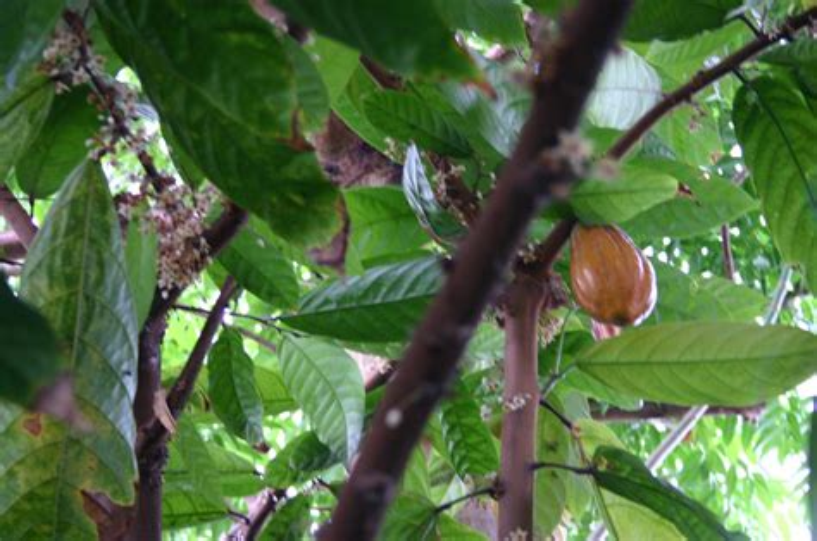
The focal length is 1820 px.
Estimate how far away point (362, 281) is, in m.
2.182
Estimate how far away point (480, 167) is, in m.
2.215
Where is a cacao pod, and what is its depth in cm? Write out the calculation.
Pixel: (611, 276)
Endpoints: (581, 226), (638, 323)
Span in pixels = sqrt((638 - 581)**2 + (323 - 226)**2) = 113 px
Physical span ~ 13.1 cm
Depth = focal length * physical span / span in pixels = 1820 * 13.1 / 113 = 211.0 cm
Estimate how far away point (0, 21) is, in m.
1.742
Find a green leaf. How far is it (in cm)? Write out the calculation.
Pixel: (371, 304)
Endpoints: (290, 326), (440, 281)
Span in pixels = sqrt((440 - 290)**2 + (326 - 281)**2) = 157 px
Physical span ~ 18.7 cm
Depth = focal length * physical span / span in pixels = 1820 * 18.7 / 157 = 216.8 cm
